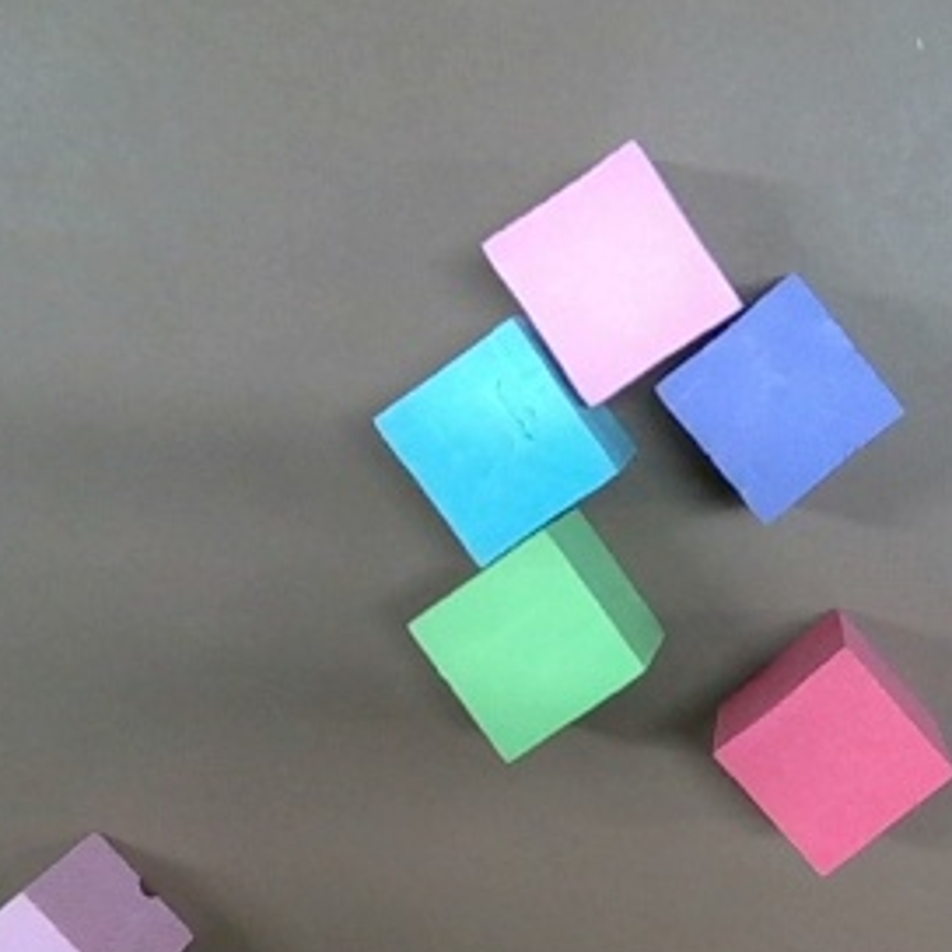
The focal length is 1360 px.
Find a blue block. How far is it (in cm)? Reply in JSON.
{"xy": [491, 435], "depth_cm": 44.9}
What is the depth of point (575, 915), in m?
0.546
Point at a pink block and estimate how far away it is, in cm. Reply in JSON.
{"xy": [610, 267], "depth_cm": 43.2}
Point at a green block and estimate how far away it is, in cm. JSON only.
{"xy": [547, 628], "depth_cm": 46.0}
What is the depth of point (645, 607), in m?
0.507
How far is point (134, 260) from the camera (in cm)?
50.0
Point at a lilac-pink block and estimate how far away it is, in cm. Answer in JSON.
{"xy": [82, 943], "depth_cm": 50.6}
